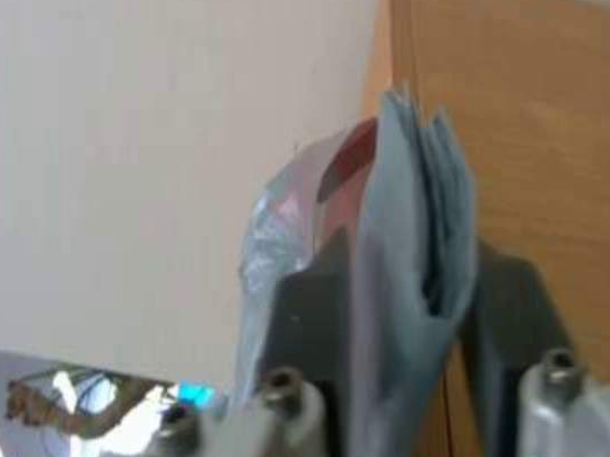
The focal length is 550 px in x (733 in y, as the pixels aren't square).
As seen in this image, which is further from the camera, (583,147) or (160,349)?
(160,349)

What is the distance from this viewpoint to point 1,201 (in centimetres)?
53.2

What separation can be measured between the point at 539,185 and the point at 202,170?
0.33 metres

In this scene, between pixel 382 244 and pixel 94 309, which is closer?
pixel 382 244

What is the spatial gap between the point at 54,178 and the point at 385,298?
45.6 centimetres

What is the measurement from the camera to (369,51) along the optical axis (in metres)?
0.42

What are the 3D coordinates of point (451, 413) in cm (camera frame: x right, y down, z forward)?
(4.3, 4.0, 15.7)

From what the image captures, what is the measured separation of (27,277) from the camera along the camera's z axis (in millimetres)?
579

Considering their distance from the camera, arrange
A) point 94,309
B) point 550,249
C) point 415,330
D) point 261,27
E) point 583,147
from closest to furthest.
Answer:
point 415,330 → point 550,249 → point 583,147 → point 261,27 → point 94,309

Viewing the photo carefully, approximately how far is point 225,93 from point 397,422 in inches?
14.27

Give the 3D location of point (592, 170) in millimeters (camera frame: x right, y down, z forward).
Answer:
(123, -18, 224)

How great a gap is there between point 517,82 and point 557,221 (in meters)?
0.08

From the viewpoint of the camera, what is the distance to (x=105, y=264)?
1.836 feet

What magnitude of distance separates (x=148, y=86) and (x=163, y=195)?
0.274 feet

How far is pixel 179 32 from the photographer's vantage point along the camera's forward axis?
1.413 feet

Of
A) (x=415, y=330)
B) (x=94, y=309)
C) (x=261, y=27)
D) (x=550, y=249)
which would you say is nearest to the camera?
(x=415, y=330)

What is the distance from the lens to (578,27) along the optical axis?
0.31 metres

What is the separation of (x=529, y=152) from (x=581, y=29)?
0.12 meters

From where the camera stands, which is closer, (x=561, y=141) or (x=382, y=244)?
(x=382, y=244)

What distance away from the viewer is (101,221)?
532 millimetres

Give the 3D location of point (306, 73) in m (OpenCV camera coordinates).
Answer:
(0.003, -0.091, 0.435)

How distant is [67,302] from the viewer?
0.59m

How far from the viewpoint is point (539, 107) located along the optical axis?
25.0 centimetres
